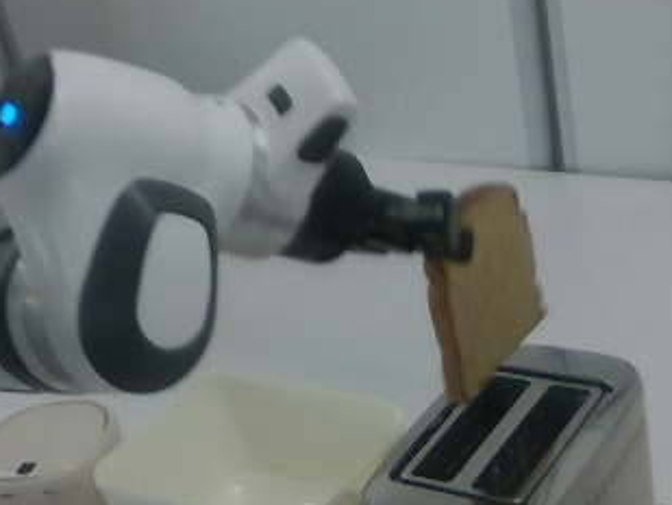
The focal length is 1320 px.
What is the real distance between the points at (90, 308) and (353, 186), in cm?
20.7
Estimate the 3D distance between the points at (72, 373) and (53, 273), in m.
0.056
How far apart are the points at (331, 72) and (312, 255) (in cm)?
11.9
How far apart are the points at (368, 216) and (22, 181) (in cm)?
23.2
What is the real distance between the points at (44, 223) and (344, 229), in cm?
20.4
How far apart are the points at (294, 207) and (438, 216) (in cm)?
10.5
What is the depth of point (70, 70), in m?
0.664
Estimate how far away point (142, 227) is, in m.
0.671
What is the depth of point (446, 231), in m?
0.824
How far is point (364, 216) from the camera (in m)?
0.805
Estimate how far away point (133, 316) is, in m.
0.668
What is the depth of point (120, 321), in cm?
66.9
